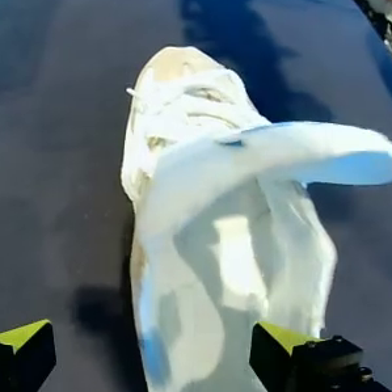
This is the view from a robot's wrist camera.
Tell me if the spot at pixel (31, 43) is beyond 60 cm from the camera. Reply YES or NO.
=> NO
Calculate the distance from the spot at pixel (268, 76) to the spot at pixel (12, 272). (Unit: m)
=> 0.30
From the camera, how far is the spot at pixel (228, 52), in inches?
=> 11
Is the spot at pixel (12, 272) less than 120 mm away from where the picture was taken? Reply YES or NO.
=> NO
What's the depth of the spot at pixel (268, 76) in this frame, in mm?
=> 264
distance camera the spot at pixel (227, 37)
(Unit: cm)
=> 28
